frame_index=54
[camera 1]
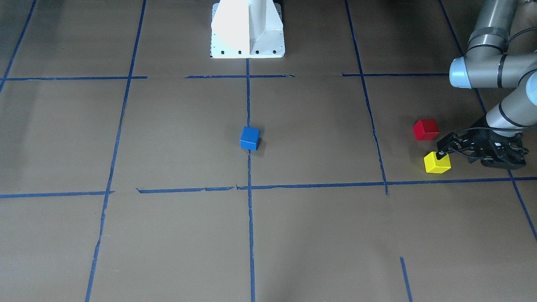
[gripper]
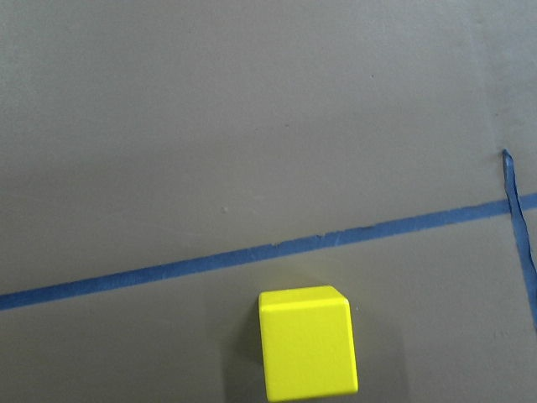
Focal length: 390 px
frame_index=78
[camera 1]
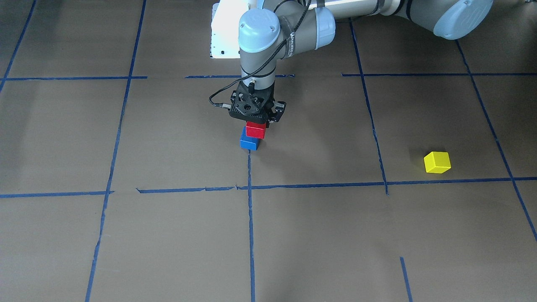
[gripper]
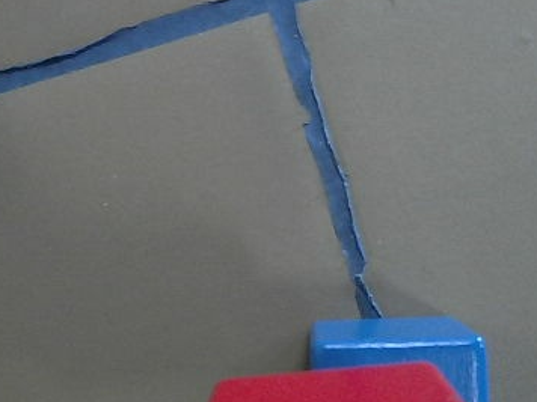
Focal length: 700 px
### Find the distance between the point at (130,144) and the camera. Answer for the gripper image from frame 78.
25.6 cm

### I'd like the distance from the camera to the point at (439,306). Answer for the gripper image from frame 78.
24.7 cm

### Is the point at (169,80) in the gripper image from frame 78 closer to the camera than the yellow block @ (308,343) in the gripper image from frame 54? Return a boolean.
False

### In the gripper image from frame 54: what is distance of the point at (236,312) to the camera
25.2 cm

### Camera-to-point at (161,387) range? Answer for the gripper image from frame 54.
24.9 cm

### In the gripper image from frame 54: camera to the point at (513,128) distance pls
26.7 cm

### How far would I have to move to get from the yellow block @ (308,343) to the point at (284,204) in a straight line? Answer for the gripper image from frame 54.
9.1 cm

